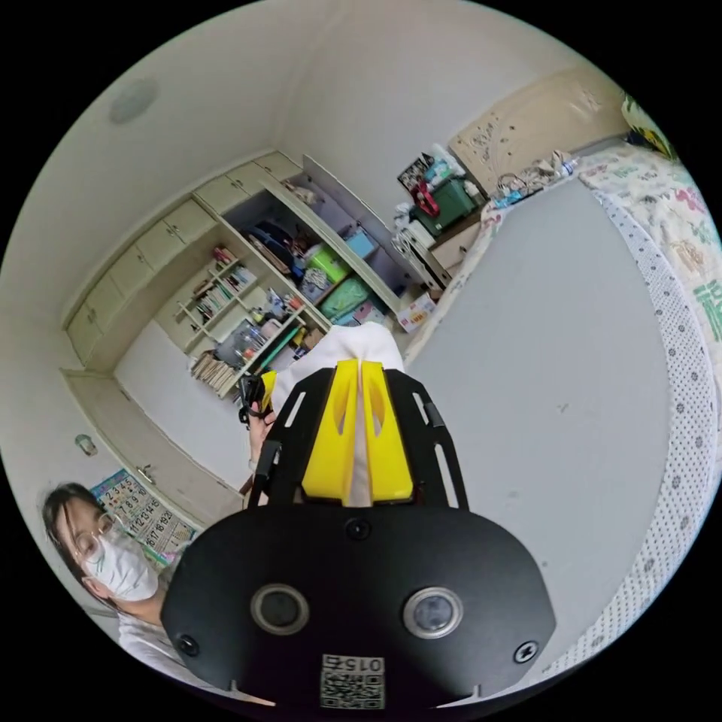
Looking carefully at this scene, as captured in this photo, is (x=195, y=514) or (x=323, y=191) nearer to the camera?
(x=195, y=514)

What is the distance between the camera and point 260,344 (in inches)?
80.91

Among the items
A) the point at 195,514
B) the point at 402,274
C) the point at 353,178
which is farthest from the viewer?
the point at 402,274

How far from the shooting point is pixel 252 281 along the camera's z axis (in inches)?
95.12

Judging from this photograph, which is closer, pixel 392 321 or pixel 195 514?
pixel 195 514

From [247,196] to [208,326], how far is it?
1684 millimetres

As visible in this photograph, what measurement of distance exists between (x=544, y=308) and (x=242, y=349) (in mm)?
2428

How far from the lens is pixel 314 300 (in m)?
2.319

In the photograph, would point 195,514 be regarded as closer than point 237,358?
Yes

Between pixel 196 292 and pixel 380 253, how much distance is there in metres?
2.536

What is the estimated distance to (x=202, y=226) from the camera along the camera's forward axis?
1.761 m

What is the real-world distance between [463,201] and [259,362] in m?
2.559

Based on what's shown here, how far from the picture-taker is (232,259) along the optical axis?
227.8 centimetres

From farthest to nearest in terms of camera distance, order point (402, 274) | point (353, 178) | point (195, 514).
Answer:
point (402, 274), point (353, 178), point (195, 514)

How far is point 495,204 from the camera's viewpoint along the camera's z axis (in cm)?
107.0

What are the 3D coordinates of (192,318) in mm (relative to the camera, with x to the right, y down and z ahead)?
(-2093, -583, 2104)

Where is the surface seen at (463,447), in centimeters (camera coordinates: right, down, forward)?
(13.2, 10.5, 24.4)

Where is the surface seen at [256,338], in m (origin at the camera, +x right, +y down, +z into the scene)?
(-1.088, -0.286, 2.036)

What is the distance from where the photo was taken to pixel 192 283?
2172 mm

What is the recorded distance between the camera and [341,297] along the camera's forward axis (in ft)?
8.020

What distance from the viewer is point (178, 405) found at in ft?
6.790

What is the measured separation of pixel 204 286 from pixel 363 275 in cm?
200.4

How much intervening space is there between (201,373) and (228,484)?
1597mm
